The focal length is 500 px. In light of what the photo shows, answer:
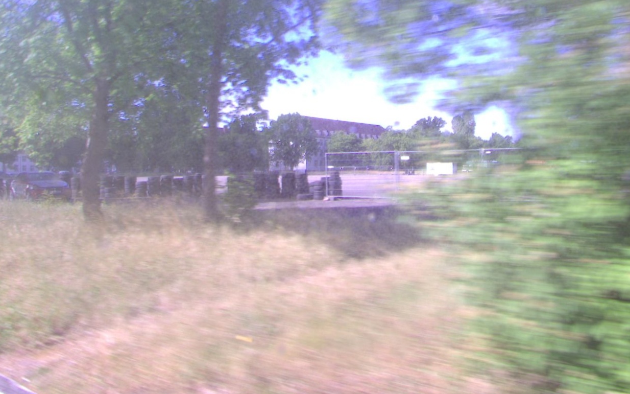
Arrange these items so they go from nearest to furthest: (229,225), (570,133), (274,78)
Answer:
(570,133), (229,225), (274,78)

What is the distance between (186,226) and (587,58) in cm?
645

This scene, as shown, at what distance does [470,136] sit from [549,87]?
2.16ft

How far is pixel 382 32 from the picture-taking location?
296cm

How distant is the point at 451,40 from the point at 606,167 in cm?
154

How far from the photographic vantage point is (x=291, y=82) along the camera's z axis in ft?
36.4

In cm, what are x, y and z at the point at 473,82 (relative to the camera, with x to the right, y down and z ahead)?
(84, -58, 256)

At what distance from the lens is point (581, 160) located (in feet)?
6.60

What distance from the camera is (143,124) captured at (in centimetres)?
1317

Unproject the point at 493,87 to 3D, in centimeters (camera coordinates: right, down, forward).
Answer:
(92, -54, 250)

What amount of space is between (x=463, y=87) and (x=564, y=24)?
55.9 inches

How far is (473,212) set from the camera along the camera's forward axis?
274cm

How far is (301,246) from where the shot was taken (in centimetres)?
647

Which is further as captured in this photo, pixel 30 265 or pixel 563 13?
pixel 30 265

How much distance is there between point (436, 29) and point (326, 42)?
1.65 m

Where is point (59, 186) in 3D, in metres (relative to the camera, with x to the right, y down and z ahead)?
(-11.90, -0.51, 24.57)

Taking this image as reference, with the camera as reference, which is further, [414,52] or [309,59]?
[309,59]

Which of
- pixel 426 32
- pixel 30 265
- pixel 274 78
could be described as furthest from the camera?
pixel 274 78

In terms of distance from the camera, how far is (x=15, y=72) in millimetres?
8632

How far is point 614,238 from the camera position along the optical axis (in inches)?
95.4

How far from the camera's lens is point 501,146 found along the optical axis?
132 inches

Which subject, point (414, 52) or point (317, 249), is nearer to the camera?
point (414, 52)

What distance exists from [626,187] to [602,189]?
56 cm
